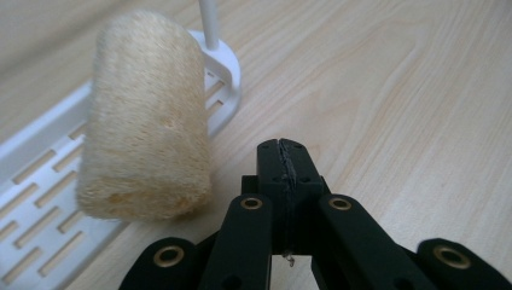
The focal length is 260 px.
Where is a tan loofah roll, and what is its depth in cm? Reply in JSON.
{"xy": [145, 121], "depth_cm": 9.4}
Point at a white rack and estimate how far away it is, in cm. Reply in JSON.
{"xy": [36, 175], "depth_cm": 13.0}
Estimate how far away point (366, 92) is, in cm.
16.5
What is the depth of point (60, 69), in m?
0.159
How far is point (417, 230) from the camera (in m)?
0.133
